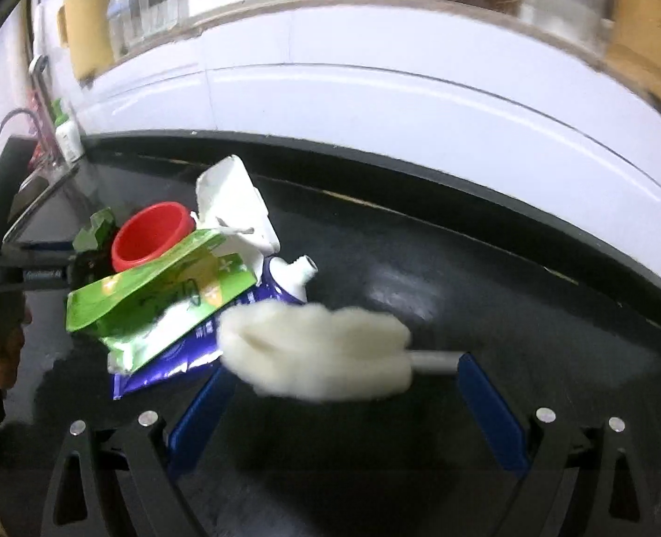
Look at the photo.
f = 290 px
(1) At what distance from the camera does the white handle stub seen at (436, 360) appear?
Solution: 141 mm.
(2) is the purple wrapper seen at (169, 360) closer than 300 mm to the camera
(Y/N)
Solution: Y.
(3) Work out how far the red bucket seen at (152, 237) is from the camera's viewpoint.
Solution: 187 mm.
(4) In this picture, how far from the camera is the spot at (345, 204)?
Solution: 241 mm.
